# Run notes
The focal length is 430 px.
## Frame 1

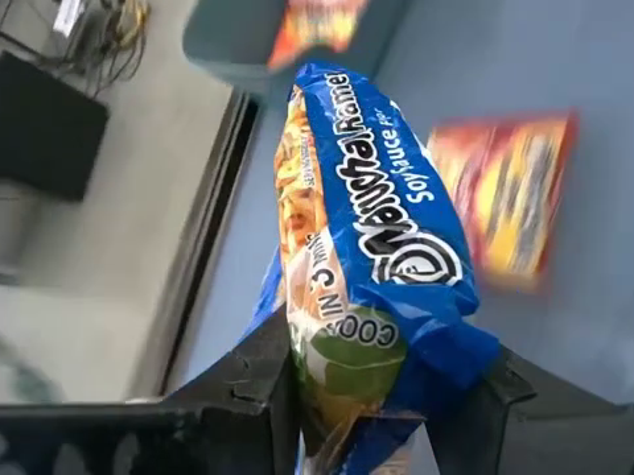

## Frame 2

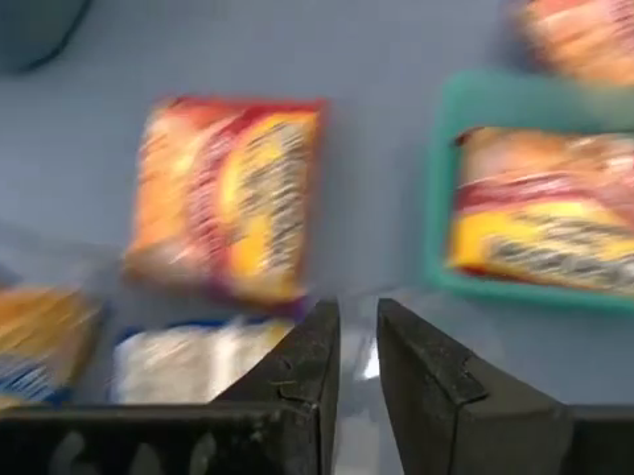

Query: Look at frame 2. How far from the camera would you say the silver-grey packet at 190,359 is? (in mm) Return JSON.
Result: {"result_mm": 227}
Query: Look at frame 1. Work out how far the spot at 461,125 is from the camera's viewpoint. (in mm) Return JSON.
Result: {"result_mm": 362}
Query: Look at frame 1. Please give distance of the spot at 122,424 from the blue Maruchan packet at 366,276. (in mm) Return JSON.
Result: {"result_mm": 42}
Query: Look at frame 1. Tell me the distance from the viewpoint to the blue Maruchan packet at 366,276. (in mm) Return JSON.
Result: {"result_mm": 69}
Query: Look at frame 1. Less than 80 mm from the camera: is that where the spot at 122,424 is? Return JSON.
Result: {"result": true}
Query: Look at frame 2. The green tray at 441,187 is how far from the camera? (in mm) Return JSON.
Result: {"result_mm": 263}
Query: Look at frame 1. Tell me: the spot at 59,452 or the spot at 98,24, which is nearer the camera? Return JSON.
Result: {"result": "spot at 59,452"}
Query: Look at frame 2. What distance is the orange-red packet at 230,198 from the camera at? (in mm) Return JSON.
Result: {"result_mm": 252}
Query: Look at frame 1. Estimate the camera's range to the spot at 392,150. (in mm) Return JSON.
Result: {"result_mm": 93}
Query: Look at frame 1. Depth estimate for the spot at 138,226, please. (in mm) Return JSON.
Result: {"result_mm": 2075}
